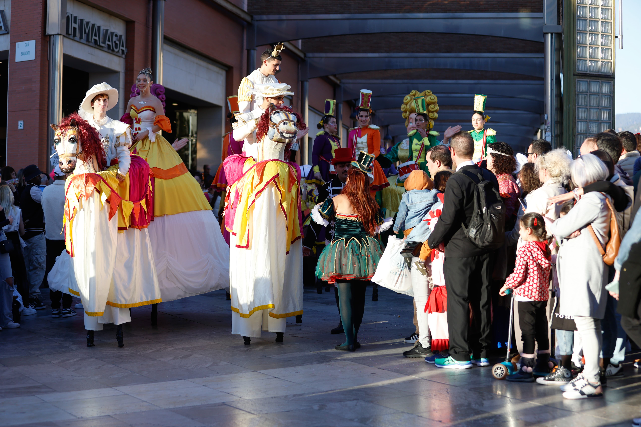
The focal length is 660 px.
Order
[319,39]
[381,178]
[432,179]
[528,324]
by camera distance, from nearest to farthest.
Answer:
[528,324]
[432,179]
[381,178]
[319,39]

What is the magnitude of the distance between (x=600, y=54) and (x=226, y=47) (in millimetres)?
10155

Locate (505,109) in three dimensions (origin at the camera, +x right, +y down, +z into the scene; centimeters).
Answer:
(849, -475, 3005)

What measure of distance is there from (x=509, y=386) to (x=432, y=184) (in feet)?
6.02

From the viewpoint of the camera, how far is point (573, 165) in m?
4.47

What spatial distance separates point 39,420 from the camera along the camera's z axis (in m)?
3.78

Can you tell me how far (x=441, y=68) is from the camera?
71.1 ft

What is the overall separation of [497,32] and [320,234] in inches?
372

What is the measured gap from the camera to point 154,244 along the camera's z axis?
22.7 feet

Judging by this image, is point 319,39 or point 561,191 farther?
point 319,39

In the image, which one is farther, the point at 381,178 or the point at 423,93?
the point at 423,93

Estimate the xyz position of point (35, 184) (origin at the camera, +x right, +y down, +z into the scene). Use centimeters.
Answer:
(-371, -38, 855)

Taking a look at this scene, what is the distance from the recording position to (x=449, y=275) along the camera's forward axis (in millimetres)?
5109

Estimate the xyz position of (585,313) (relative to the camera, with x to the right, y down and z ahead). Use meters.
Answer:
(1.73, 0.65, 4.28)

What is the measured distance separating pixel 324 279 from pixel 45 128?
348 inches

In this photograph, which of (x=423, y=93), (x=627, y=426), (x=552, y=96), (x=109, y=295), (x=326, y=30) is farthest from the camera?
(x=326, y=30)

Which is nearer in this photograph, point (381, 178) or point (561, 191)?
point (561, 191)

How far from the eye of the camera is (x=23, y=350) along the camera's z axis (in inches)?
223

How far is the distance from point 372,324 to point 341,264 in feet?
5.49

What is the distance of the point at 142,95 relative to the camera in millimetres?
7262

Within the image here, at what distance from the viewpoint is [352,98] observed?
26.6 meters

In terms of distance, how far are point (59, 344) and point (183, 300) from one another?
2.67 m

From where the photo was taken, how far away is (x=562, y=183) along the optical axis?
5.23 m
